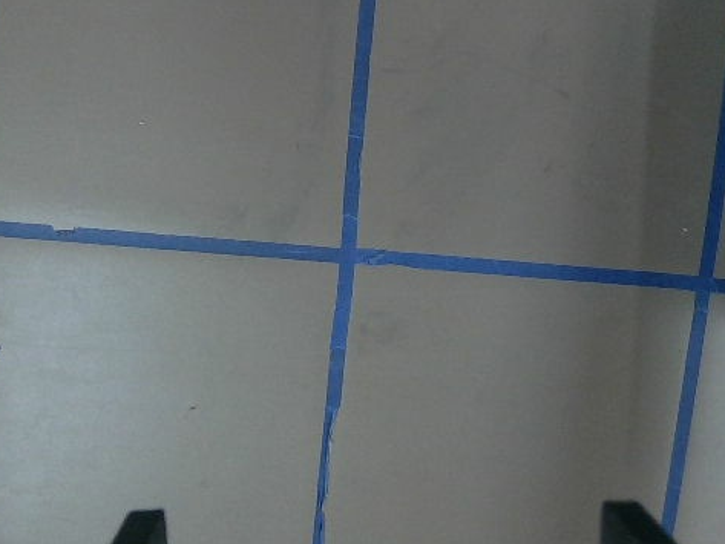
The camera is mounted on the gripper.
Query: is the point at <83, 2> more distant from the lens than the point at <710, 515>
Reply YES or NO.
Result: NO
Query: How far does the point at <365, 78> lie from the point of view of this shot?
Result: 17.6 in
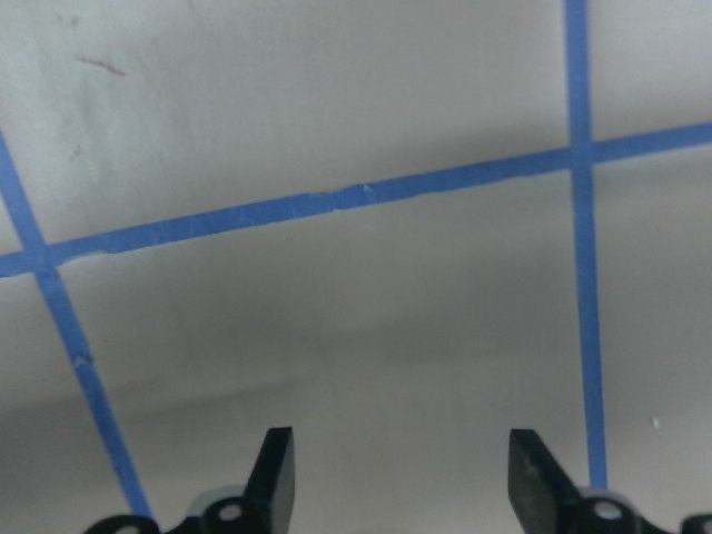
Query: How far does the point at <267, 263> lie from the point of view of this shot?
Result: 9.7 in
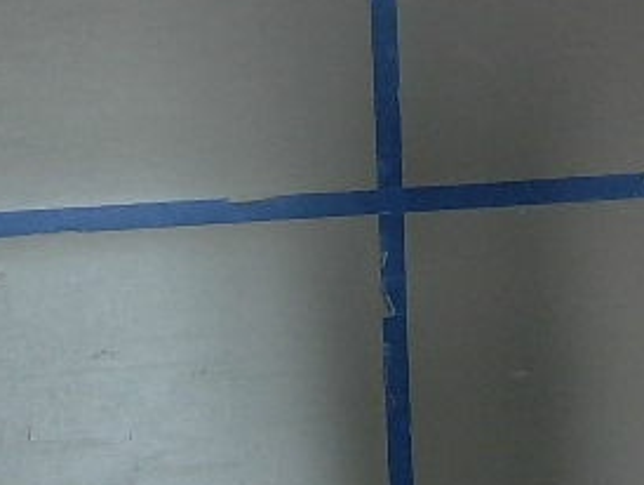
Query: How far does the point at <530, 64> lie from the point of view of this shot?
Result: 16.8 in
